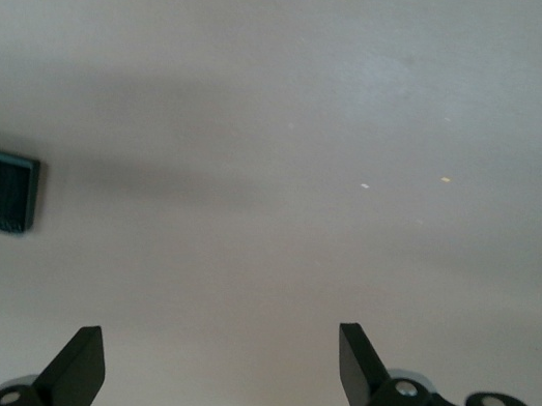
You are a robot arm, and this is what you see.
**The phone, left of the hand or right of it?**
left

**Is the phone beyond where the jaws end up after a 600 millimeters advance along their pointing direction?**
no

